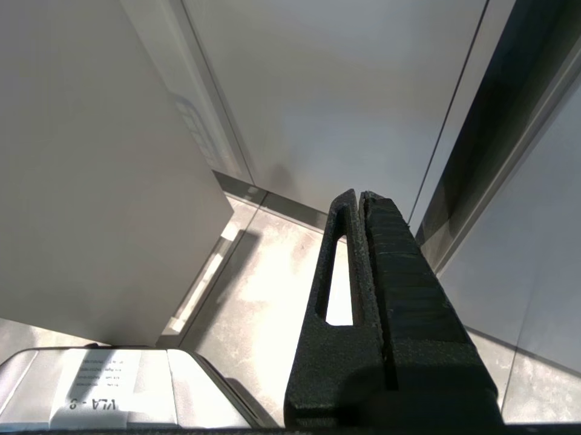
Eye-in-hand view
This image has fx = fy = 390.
Comparing the spot at x=258, y=56 with the spot at x=324, y=145, the object at greater depth is the spot at x=324, y=145.
The spot at x=258, y=56 and the spot at x=270, y=251 are 44.9 centimetres apart.
From where the picture was taken, the spot at x=270, y=251 is about 83.3 centimetres away.
The distance between the lens and the spot at x=326, y=177 is 64.4 centimetres.
In this image, the depth of the spot at x=449, y=201 is roughly 57.1 centimetres.
In terms of distance to the camera, between the spot at x=304, y=239 and the spot at x=191, y=52 the larger belongs to the spot at x=304, y=239.
